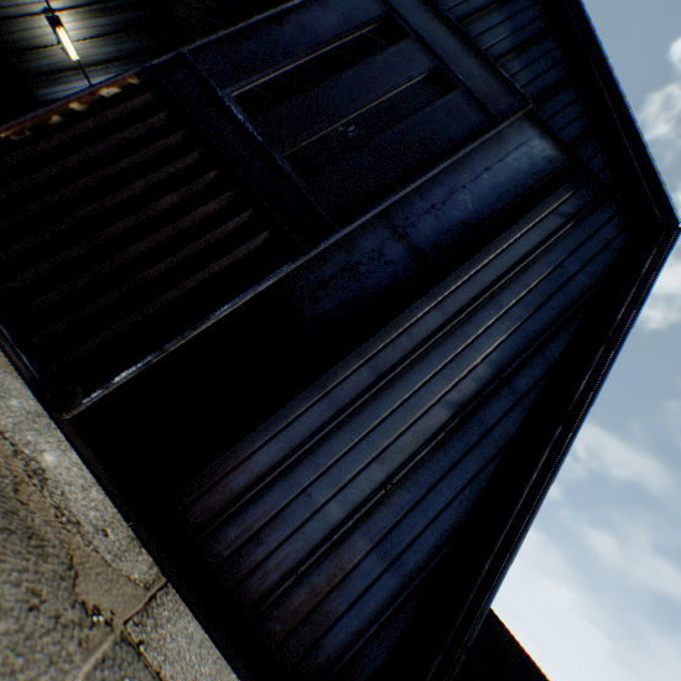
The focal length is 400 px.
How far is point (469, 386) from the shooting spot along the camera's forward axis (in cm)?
676

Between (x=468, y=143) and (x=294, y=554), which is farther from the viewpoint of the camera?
(x=468, y=143)

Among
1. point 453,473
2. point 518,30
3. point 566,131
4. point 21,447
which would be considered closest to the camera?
point 21,447

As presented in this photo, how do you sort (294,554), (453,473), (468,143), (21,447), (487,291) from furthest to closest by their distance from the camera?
(468,143) → (487,291) → (453,473) → (294,554) → (21,447)

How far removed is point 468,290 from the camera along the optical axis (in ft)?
23.8

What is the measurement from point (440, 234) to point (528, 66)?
518 centimetres

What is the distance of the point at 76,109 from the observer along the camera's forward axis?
276 inches

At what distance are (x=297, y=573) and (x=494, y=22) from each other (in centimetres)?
1213

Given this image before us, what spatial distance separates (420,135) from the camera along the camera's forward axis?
25.7 feet

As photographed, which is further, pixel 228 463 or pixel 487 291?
pixel 487 291

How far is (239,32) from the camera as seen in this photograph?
25.9 ft

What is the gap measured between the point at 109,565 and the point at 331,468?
9.77ft

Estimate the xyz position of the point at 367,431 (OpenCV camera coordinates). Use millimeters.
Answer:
(445, 1469, 6324)

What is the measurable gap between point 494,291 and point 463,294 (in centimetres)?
63

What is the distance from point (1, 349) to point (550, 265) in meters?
9.14

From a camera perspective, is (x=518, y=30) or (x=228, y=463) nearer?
(x=228, y=463)

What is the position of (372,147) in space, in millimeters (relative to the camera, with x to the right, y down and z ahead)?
(627, -3671, 7593)

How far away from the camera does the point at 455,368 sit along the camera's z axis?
6.81m

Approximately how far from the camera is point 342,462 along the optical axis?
20.2ft

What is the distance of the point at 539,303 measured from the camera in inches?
291

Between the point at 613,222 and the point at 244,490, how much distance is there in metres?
8.87

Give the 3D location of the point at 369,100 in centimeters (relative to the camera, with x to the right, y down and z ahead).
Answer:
(60, -474, 788)

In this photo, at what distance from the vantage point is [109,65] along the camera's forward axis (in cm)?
2226
